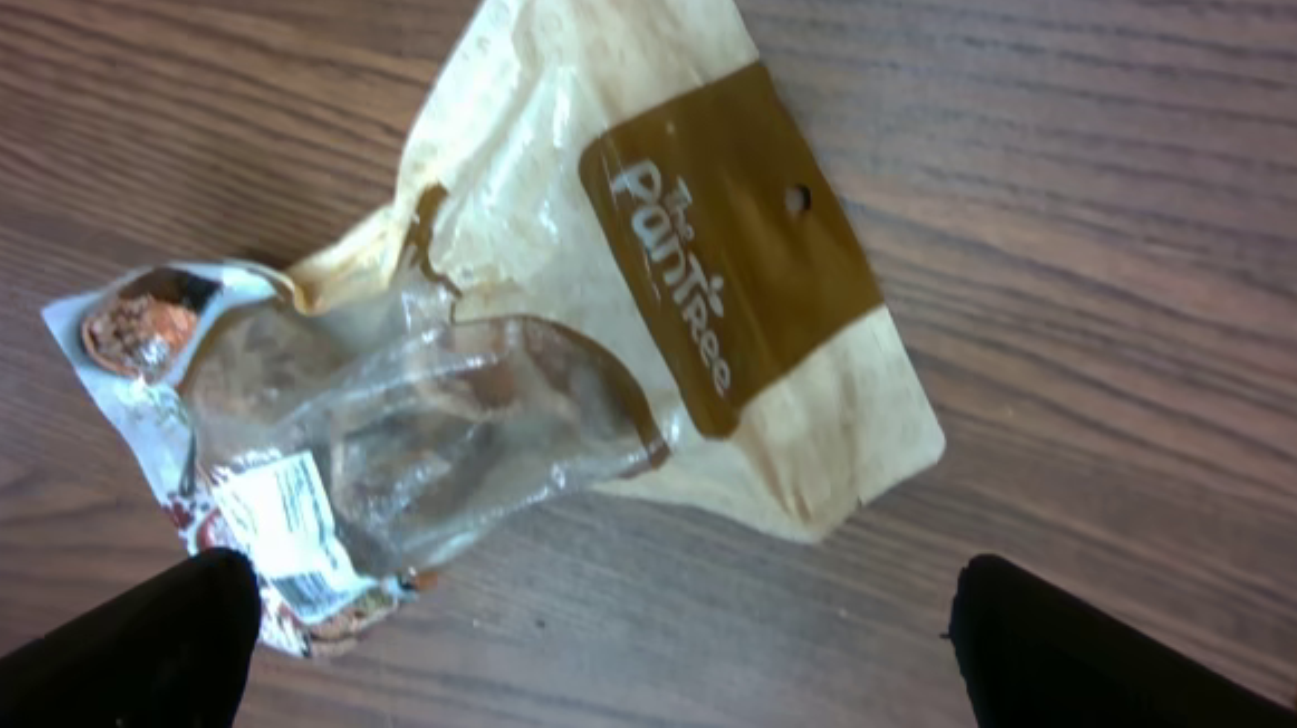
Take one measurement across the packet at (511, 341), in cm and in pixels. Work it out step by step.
Real size ≈ 20.2 cm
Edge pixels: (191, 547), (809, 151)
Apparent size = sqrt((809 - 191)^2 + (547 - 151)^2) = 734 px
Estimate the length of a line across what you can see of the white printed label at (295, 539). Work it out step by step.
Real size ≈ 4.6 cm
Edge pixels: (258, 467), (332, 612)
Apparent size = sqrt((332 - 258)^2 + (612 - 467)^2) = 163 px
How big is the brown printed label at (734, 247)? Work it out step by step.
Real size ≈ 6.5 cm
Edge pixels: (665, 105), (792, 364)
Apparent size = sqrt((792 - 665)^2 + (364 - 105)^2) = 288 px
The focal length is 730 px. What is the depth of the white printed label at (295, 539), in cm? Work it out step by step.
Depth = focal length * real size / apparent size = 730 * 4.6 / 163 = 20.6 cm
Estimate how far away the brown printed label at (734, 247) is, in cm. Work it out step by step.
Depth = focal length * real size / apparent size = 730 * 6.5 / 288 = 16.5 cm
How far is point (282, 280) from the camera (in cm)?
19.8
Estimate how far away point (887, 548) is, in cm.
19.8
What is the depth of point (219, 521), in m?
0.203
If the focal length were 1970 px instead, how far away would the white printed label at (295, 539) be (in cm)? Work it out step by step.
Depth = focal length * real size / apparent size = 1970 * 4.6 / 163 = 55.6 cm
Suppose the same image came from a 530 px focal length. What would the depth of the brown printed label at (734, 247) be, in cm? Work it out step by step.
Depth = focal length * real size / apparent size = 530 * 6.5 / 288 = 12.0 cm
